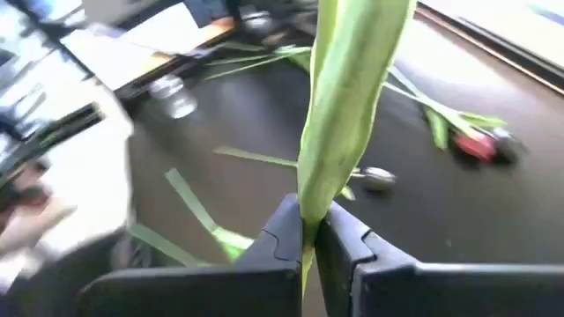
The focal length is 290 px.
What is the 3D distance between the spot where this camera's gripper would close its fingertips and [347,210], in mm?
344

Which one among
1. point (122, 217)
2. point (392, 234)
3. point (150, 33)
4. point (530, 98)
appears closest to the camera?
point (392, 234)

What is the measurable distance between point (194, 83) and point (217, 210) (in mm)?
368

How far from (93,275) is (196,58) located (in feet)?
1.692

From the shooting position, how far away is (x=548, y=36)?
506 millimetres

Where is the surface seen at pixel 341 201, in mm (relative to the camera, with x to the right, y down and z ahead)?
(84, 67, 448)

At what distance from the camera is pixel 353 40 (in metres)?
0.071

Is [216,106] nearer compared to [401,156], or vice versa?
[401,156]

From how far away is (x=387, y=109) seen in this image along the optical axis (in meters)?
0.520

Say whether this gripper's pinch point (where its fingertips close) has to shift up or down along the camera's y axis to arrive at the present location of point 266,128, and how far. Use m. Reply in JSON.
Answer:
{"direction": "up", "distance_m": 0.079}

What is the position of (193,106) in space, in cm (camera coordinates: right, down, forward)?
(-21.8, -11.9, 66.1)

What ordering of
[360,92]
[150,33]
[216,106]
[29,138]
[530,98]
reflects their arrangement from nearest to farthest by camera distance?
[360,92], [530,98], [216,106], [29,138], [150,33]

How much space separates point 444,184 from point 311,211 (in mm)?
403

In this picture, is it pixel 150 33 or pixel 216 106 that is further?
pixel 150 33

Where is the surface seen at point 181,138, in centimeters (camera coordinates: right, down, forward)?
(-22.9, -4.3, 61.5)

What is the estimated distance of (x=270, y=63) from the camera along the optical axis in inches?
26.61

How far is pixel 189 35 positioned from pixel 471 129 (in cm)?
77.4

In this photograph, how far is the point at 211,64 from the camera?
0.731 meters

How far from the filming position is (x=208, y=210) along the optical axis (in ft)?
1.643

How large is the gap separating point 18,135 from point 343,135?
899 mm

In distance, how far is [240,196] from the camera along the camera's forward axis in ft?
1.636

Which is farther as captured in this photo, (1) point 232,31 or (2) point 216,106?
(1) point 232,31

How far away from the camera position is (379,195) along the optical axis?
1.434ft

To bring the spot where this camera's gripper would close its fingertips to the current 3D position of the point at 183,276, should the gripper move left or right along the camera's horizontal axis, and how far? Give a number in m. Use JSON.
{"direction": "left", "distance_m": 0.023}

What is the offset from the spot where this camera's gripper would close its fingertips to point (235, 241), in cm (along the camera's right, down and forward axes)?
(-9.3, 11.3, 34.2)

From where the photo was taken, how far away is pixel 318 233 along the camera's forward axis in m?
0.089

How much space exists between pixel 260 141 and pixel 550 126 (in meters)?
0.466
